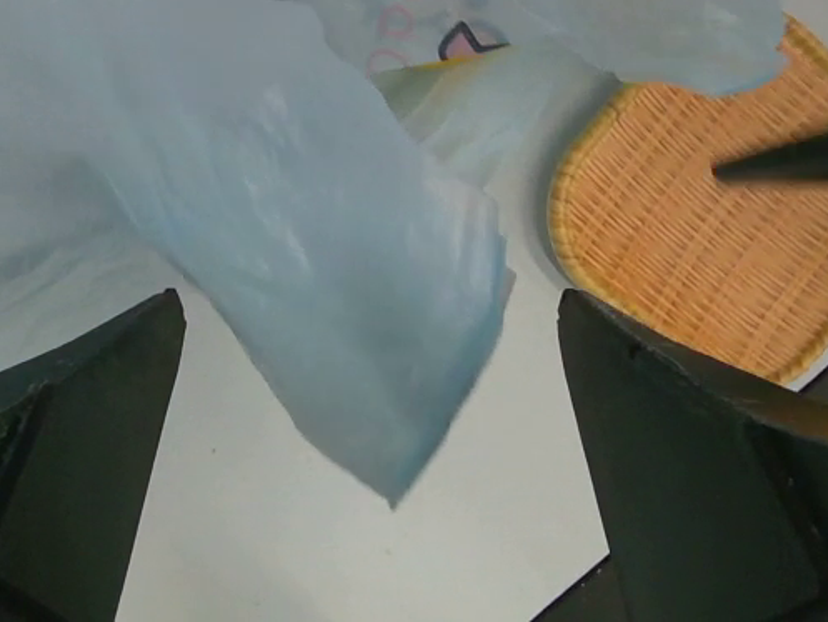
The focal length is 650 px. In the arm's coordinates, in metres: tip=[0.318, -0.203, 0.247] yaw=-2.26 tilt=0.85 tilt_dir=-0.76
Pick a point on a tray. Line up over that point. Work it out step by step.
Tray: pixel (687, 239)
Spot straight below the gripper: (336, 239)
Offset right in the picture ~ 0.211 m
Offset up in the picture ~ -0.003 m
Picture right, in the arm's axes = (cos(yaw), sin(yaw)) = (cos(-2.26), sin(-2.26)) = (-0.636, -0.772)
Picture up, in the arm's axes = (-sin(yaw), cos(yaw)) = (0.772, -0.636)
Move = offset right * picture right + offset up * picture up = 0.211 * (-0.636, -0.772) + (-0.003) * (0.772, -0.636) = (-0.137, -0.161) m
Target = tip + move = (0.318, -0.203) + (-0.137, -0.161) = (0.181, -0.364) m
Distance to move = sqrt((-0.137)**2 + (-0.161)**2) = 0.211 m
Lined up to begin with (within 0.02 m)? 0.211 >= 0.02, so no
